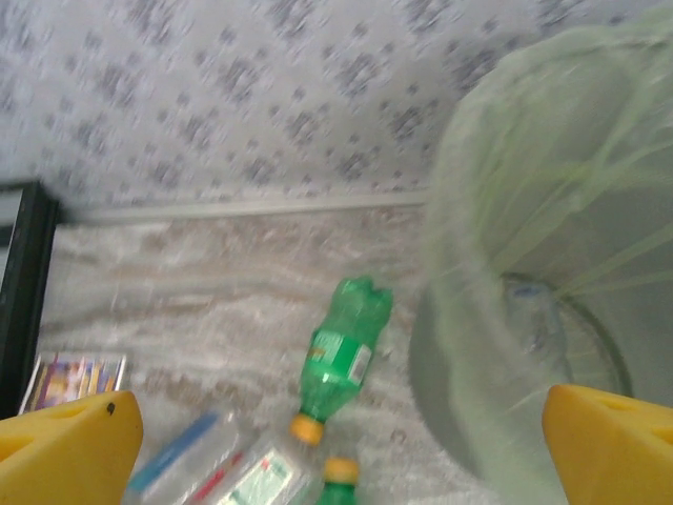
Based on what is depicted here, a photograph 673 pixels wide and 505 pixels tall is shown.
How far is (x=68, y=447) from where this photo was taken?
7.1 centimetres

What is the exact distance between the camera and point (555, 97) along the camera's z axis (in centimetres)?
24.7

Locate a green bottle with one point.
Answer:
[342,352]

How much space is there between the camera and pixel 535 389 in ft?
0.447

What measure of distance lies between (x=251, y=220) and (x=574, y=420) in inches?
18.22

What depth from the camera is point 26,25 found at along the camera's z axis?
0.336m

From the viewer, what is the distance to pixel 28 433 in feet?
0.233

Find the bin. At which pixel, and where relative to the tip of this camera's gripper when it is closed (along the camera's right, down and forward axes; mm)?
[547,264], offset (208, -24, 314)

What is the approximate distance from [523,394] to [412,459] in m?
0.283

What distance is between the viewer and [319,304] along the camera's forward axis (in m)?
0.457

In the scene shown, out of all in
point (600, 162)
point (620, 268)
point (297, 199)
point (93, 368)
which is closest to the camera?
point (600, 162)

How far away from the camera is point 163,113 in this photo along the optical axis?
1.382ft

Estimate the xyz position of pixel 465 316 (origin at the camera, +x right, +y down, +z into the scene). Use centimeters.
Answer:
(4.9, 2.4, 15.7)

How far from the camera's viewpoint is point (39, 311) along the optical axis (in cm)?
44.5

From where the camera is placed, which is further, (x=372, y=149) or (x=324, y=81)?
(x=372, y=149)

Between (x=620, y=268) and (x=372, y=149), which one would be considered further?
(x=372, y=149)

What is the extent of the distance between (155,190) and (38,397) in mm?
262

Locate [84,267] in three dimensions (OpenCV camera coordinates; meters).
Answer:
(-0.298, 0.017, 0.479)

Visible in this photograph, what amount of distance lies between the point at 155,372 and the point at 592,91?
444 mm
